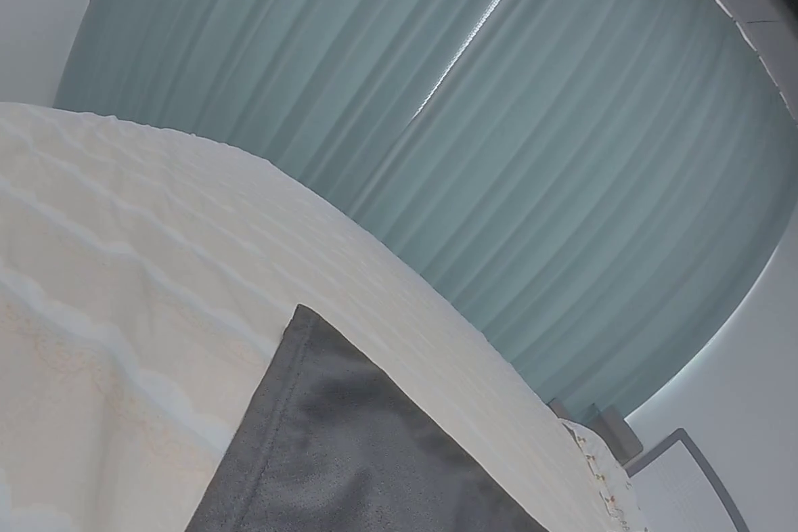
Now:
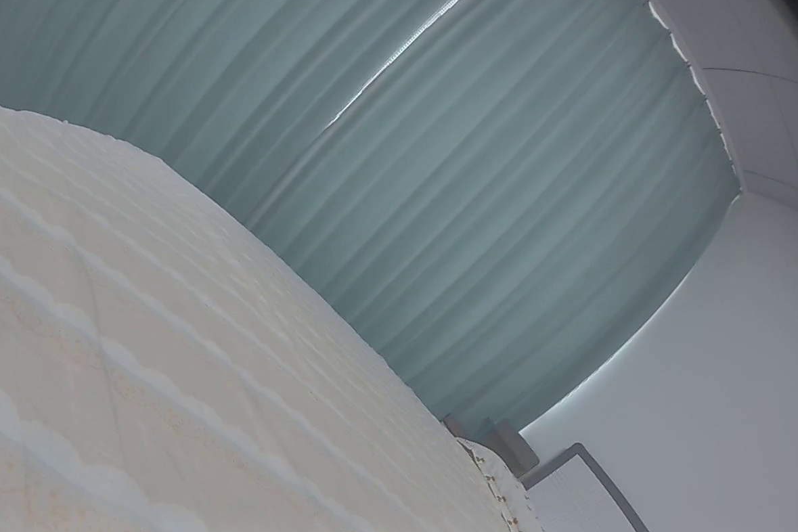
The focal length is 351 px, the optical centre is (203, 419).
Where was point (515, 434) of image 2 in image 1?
[620, 420]
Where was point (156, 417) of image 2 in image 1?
[304, 296]
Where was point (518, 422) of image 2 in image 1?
[623, 409]
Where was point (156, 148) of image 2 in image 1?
[259, 150]
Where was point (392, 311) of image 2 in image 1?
[491, 291]
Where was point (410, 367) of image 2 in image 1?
[512, 348]
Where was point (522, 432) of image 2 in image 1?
[628, 418]
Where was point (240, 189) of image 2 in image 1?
[339, 182]
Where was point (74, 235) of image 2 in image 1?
[237, 211]
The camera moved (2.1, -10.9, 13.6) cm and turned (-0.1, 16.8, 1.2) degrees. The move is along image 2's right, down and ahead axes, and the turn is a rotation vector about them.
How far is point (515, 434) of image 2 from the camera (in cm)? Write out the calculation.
Same point in image 1: (620, 420)
Lens distortion: too large to triangulate
Depth by eye ≈ 139.7 cm
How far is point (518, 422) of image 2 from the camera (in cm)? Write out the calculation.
Same point in image 1: (623, 409)
Lens distortion: too large to triangulate
Depth by eye ≈ 147.1 cm
